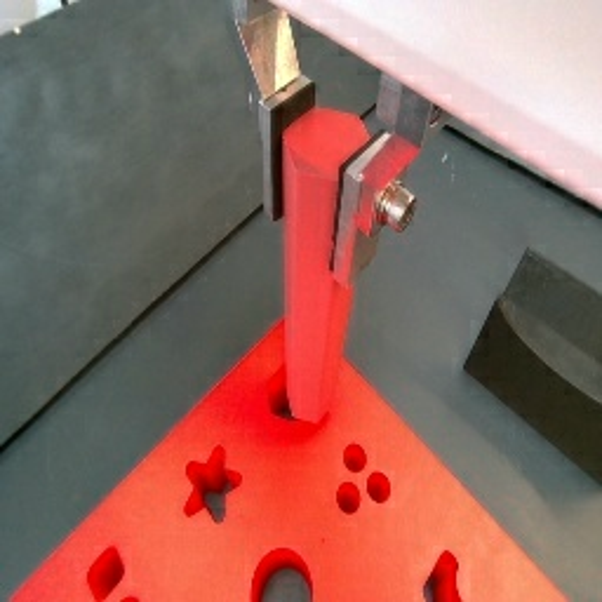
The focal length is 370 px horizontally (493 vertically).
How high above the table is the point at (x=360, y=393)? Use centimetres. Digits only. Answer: 5.0
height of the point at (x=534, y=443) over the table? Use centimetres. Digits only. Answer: 0.0
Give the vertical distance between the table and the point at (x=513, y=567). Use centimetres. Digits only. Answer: 5.0
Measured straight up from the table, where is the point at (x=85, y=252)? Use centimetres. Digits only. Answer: 5.6
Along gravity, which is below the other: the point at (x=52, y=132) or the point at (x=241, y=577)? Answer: point at (x=241, y=577)
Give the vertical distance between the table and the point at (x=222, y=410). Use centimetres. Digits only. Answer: 4.9
